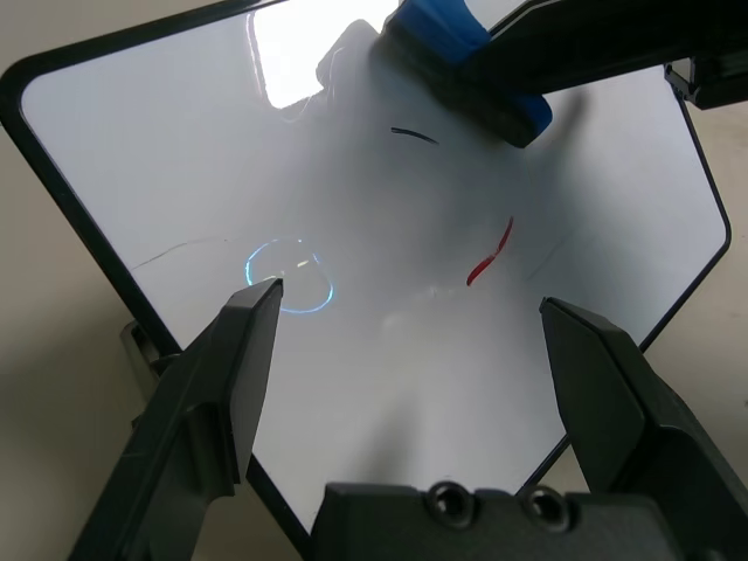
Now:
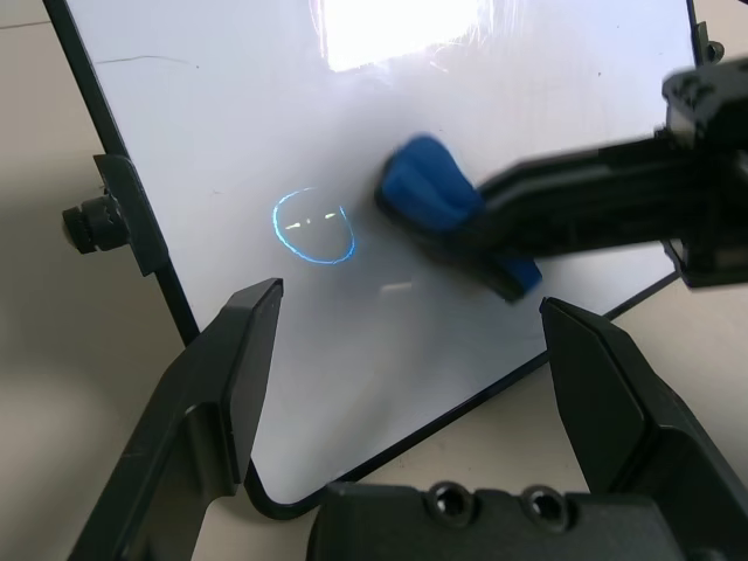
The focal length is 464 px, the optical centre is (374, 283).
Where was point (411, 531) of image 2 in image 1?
on the gripper
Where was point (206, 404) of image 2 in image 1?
on the gripper
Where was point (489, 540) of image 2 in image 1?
on the gripper
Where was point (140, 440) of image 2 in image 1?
on the gripper
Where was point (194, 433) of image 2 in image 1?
on the gripper
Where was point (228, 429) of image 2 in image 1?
on the gripper
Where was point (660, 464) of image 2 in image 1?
on the gripper
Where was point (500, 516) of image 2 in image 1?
on the gripper
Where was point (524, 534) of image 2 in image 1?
on the gripper
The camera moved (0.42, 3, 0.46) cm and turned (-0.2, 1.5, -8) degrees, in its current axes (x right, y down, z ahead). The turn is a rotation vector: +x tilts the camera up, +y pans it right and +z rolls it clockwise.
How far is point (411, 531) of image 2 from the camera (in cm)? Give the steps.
In image 1: it moves with the camera, so can't triangulate
Depth: about 5.5 cm
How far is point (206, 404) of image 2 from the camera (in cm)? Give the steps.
In image 1: it moves with the camera, so can't triangulate
Depth: about 7.8 cm
